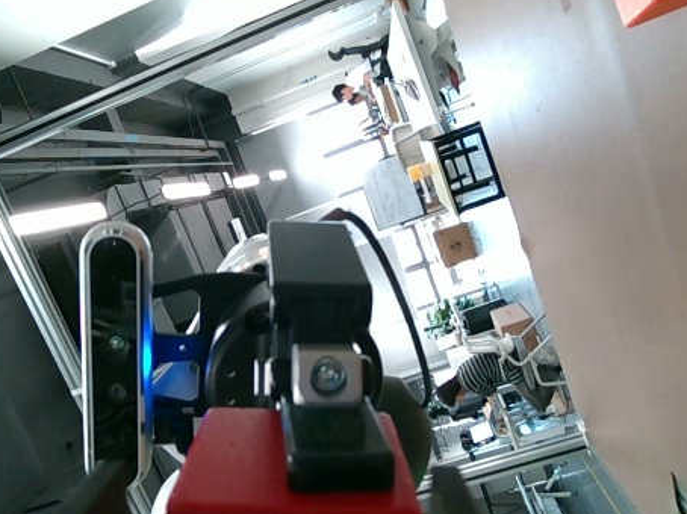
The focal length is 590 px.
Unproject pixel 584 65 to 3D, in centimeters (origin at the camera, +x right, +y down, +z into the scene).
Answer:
(24.8, -19.7, 61.4)

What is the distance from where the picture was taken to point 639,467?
948 millimetres

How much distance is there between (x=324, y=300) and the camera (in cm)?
14.7

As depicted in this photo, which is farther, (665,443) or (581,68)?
(665,443)

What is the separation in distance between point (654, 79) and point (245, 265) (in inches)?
15.49

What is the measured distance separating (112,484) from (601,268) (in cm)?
77.4

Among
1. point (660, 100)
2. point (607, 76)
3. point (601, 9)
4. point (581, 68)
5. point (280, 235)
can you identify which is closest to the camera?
point (280, 235)

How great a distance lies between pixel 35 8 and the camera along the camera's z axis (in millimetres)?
2910

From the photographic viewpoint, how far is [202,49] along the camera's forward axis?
1265 millimetres

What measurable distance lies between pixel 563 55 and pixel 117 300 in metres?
0.605

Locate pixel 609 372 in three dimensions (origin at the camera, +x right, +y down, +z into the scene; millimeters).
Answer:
(421, 184, 937)

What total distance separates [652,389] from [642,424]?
0.130 m

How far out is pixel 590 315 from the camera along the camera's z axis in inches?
36.76

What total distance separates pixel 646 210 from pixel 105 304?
53.6 centimetres

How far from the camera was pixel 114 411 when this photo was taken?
8.48 inches

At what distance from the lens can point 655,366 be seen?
2.330 feet

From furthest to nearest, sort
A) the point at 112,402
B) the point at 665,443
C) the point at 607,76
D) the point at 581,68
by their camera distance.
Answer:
the point at 665,443
the point at 581,68
the point at 607,76
the point at 112,402

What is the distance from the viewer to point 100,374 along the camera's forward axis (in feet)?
0.702

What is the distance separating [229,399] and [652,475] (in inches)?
34.49

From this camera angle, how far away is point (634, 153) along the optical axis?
0.565 meters

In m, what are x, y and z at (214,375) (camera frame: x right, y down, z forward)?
(-0.051, 0.047, 0.227)

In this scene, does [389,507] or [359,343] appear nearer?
[389,507]

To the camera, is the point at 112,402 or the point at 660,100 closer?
the point at 112,402
